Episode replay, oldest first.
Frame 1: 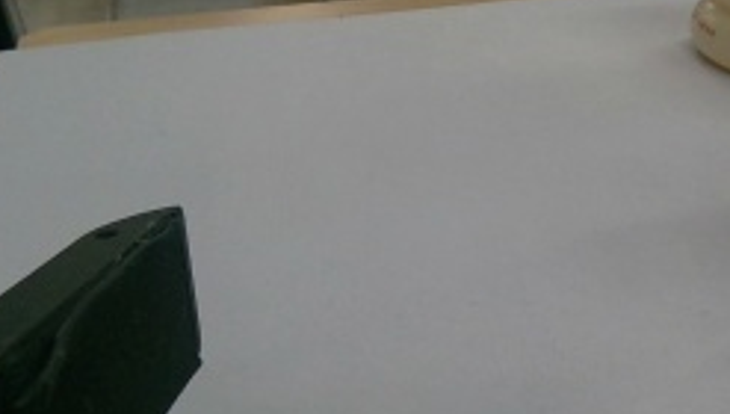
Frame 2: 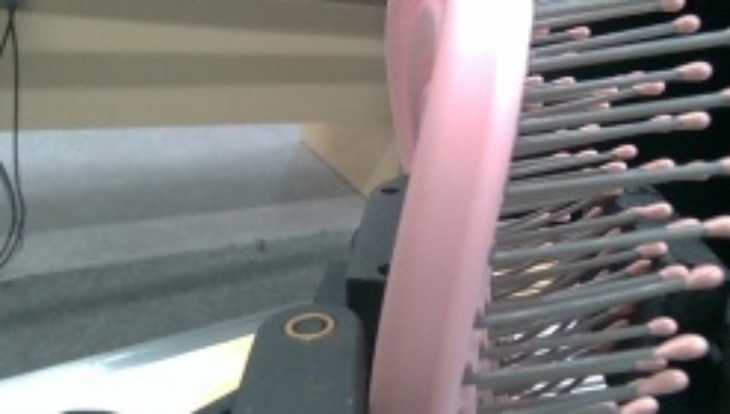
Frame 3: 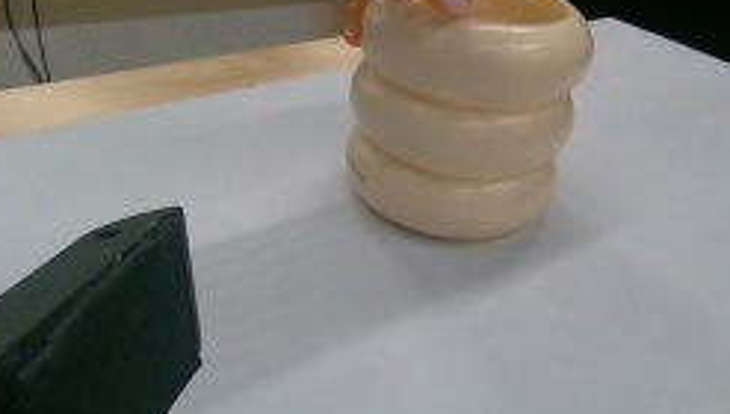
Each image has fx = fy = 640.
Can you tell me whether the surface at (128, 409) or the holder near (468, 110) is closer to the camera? the surface at (128, 409)
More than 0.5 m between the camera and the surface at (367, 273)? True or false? false
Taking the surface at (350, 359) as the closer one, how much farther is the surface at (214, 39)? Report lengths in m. 1.858 m
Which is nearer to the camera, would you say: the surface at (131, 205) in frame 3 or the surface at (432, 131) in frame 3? the surface at (432, 131) in frame 3
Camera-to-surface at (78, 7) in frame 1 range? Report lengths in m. 2.690 m
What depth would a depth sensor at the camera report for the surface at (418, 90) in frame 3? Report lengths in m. 0.254 m
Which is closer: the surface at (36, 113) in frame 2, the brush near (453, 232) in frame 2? the brush near (453, 232) in frame 2
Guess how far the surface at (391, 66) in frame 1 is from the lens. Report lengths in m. 0.362 m
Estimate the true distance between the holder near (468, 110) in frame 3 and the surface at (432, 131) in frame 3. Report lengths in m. 0.017 m
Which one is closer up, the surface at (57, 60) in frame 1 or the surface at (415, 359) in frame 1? the surface at (415, 359) in frame 1
